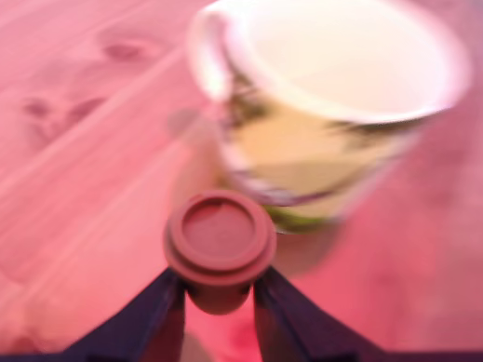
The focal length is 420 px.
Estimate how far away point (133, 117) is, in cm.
23.1
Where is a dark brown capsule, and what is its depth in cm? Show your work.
Location: (220, 242)
Endpoints: (185, 280), (260, 206)
Apparent size = √((260 - 185)² + (280 - 206)²) = 105 px
Real size ≈ 2.6 cm
Distance from the camera = focal length × real size / apparent size = 420 × 2.6 / 105 = 10.4 cm
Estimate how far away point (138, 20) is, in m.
0.285
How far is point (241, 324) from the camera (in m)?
0.170
